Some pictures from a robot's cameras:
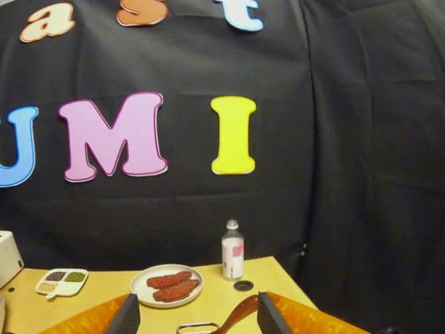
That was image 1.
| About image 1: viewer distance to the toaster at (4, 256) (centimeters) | 47.4 |
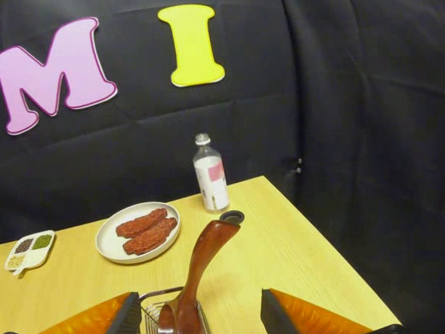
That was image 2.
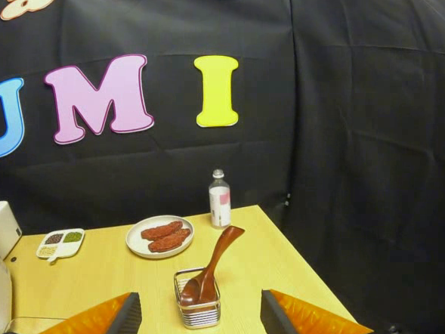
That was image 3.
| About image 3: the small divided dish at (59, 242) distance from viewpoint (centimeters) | 59.7 |
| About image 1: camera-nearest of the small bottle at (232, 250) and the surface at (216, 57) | small bottle at (232, 250) |
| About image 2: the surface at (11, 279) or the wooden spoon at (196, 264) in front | wooden spoon at (196, 264) |
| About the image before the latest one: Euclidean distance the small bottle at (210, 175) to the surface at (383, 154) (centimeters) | 51.6 |
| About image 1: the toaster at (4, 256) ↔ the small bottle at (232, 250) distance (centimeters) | 72.8 |
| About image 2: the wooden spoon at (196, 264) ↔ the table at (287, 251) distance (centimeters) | 23.1 |
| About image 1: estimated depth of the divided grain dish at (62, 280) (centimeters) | 52.5 |
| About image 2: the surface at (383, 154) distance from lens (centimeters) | 59.4 |
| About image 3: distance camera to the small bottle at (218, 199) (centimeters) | 66.2 |
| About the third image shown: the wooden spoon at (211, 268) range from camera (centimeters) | 36.3 |
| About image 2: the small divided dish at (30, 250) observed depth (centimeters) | 44.5 |
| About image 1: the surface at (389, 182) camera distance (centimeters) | 66.3 |
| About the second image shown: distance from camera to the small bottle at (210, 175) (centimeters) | 48.1 |
